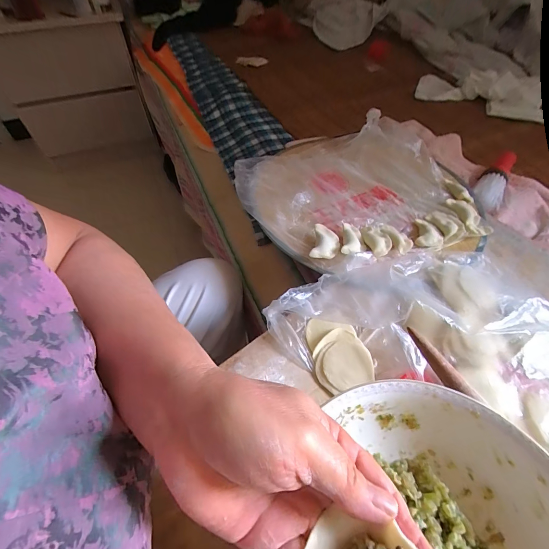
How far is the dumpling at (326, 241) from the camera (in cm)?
39.5
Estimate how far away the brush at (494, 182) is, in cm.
52.1
